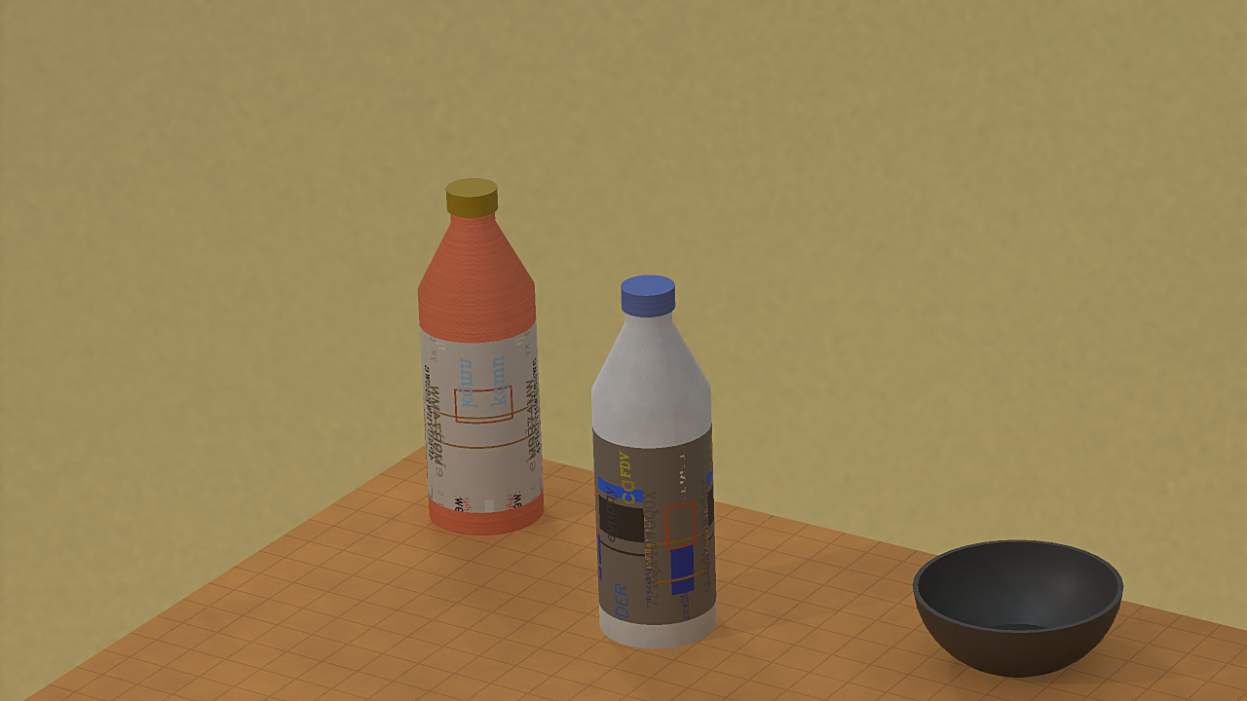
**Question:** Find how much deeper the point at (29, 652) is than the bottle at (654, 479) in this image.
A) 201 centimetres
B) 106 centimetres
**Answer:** A)

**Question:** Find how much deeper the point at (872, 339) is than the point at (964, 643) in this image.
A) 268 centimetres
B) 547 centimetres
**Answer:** A)

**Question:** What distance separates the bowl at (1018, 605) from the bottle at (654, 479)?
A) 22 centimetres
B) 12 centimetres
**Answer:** A)

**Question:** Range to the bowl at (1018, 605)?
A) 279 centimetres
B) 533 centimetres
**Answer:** A)

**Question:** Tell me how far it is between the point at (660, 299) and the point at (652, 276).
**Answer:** 3 centimetres

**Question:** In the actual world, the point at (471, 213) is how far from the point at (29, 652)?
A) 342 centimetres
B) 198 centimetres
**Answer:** B)

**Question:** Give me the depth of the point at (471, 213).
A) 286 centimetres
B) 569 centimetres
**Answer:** A)

